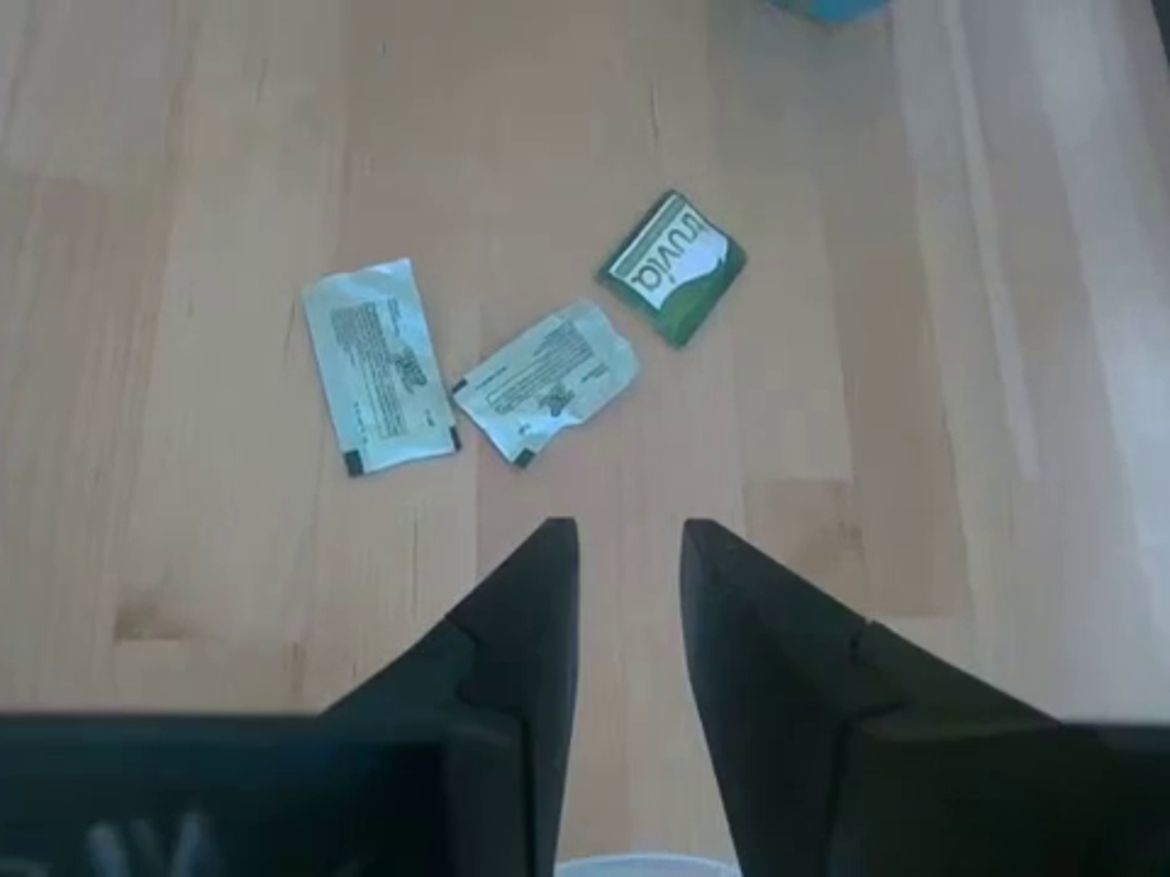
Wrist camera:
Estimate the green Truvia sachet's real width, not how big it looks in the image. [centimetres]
around 3.8 centimeters
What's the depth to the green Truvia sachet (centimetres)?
around 28.3 centimeters
